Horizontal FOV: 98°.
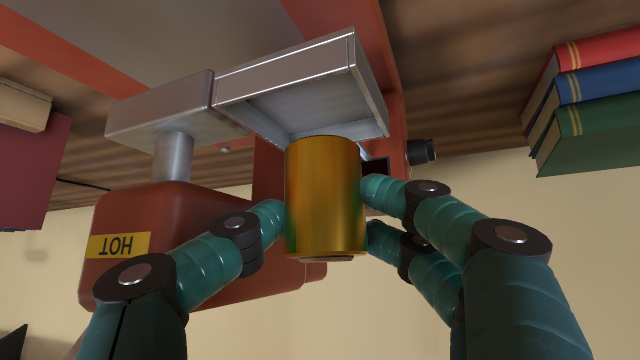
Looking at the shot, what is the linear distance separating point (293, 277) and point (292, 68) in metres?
0.174

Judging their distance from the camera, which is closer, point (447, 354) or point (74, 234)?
point (447, 354)

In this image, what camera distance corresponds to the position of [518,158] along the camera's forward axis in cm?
49.3

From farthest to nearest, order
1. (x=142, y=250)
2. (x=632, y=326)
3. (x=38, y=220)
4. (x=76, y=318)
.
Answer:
(x=76, y=318) > (x=632, y=326) > (x=38, y=220) > (x=142, y=250)

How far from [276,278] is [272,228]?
11.2 cm

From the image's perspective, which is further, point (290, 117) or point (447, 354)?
point (447, 354)

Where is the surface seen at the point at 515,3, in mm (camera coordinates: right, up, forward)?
(146, 132, 209)

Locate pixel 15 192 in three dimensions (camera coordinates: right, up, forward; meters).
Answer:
(-0.329, -0.014, 0.302)

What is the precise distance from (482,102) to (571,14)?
0.420ft

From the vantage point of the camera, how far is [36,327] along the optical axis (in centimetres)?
94.4

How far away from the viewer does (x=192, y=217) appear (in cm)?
14.5

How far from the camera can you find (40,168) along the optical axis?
1.056 ft

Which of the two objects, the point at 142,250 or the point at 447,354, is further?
the point at 447,354

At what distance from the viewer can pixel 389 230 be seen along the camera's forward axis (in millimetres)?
119

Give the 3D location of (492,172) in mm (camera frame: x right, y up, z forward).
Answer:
(311, 14, 504)

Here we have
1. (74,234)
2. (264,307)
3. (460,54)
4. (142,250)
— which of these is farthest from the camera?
(74,234)

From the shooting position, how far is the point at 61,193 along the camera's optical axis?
2.568 feet

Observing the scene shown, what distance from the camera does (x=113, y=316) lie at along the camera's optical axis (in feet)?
0.207

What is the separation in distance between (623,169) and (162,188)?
2.041 ft

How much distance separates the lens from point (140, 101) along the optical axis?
0.574 feet

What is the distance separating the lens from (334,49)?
105 mm

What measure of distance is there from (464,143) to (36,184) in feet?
1.921

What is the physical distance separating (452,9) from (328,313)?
0.535 meters
